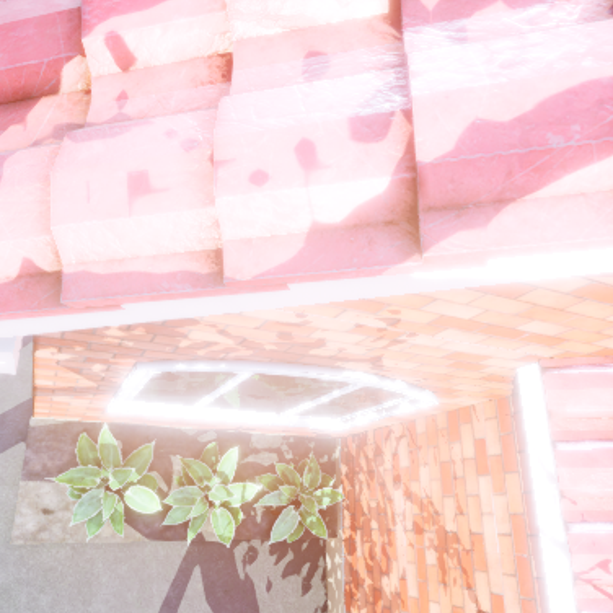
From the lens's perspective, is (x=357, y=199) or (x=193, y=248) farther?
(x=193, y=248)

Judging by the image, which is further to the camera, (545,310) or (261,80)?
(545,310)

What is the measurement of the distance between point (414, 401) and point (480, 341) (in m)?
1.27

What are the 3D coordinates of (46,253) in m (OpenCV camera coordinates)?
(-0.62, -0.12, 1.23)

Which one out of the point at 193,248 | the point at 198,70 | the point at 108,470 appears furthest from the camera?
the point at 108,470

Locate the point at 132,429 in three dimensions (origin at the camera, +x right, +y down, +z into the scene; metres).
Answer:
(-1.56, 1.12, 4.56)

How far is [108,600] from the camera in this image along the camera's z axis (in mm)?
4213

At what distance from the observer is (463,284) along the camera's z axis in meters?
1.13

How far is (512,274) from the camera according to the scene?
109 centimetres

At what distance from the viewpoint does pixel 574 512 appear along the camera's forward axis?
241 centimetres

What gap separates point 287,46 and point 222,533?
4.13m

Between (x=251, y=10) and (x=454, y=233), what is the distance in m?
0.76

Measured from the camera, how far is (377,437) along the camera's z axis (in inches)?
188

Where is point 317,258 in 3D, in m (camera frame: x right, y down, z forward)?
(0.02, -0.09, 1.07)

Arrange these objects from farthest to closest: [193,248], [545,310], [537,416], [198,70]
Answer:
[537,416] > [545,310] > [198,70] > [193,248]

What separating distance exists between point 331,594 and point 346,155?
5.06 m

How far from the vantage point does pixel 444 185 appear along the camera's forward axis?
1000 mm

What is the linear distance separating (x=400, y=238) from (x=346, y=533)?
4.57 m

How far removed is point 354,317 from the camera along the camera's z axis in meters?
2.13

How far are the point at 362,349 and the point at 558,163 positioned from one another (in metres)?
1.65

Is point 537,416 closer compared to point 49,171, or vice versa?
point 49,171

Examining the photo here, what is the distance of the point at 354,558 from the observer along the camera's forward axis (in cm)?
476

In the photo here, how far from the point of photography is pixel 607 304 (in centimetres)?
203
